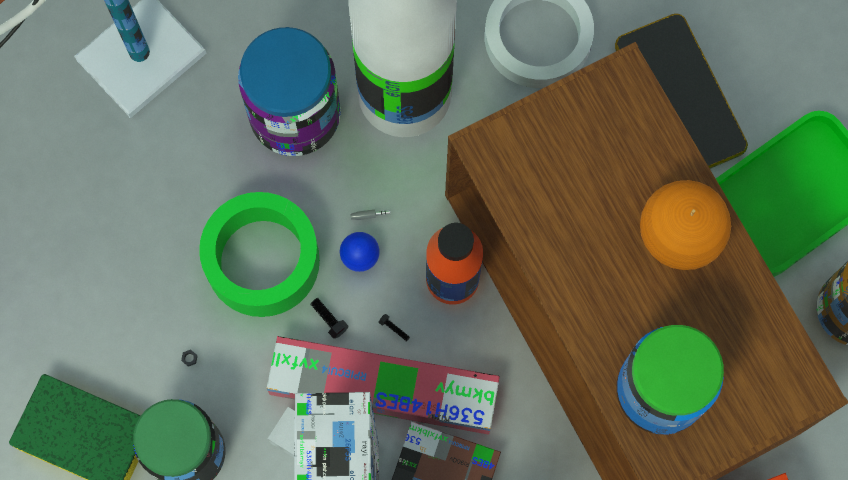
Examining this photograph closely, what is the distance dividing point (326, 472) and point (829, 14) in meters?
0.715

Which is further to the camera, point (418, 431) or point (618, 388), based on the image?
point (418, 431)

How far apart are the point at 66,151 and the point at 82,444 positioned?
0.282 metres

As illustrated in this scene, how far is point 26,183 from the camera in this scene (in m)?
1.615

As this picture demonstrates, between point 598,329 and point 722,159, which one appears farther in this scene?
point 722,159

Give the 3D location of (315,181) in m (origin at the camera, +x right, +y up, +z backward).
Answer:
(-0.101, 0.054, -1.616)

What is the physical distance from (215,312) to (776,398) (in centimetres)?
51.4

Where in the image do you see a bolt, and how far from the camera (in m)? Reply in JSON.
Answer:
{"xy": [393, 327], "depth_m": 1.576}

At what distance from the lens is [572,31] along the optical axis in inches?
65.09

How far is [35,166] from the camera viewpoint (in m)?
1.619

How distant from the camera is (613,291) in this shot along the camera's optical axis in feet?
4.610

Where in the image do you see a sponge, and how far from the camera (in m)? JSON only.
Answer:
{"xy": [77, 432], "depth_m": 1.525}

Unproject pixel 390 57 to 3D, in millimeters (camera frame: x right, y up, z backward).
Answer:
(-27, 149, -1422)

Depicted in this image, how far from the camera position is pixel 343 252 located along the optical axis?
61.80 inches

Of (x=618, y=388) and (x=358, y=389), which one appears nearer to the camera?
(x=618, y=388)

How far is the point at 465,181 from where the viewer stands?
5.187 ft

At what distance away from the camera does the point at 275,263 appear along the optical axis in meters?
1.597

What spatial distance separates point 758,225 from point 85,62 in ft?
2.109

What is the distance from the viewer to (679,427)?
4.391ft
